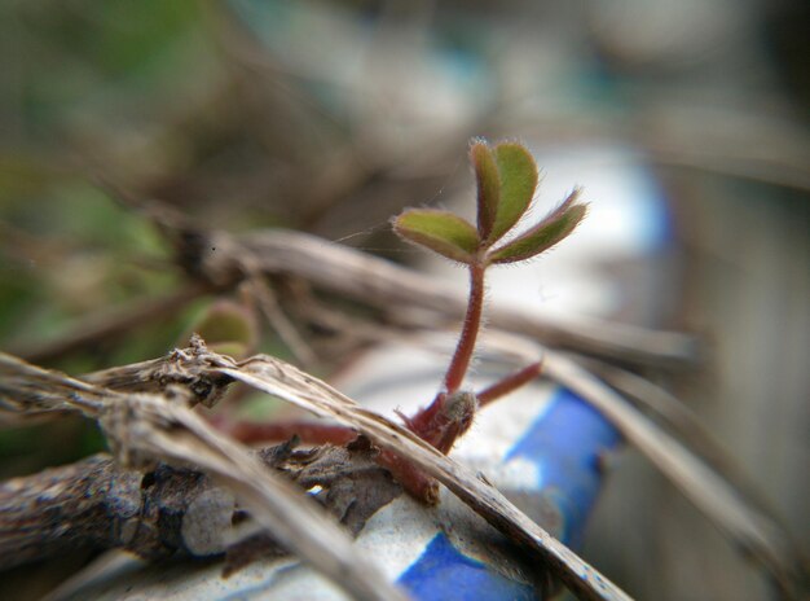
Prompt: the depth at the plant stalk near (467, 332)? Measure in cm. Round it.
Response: 7

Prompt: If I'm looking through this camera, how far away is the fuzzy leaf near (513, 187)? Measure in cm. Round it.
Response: 7

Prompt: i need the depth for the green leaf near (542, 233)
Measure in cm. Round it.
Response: 7

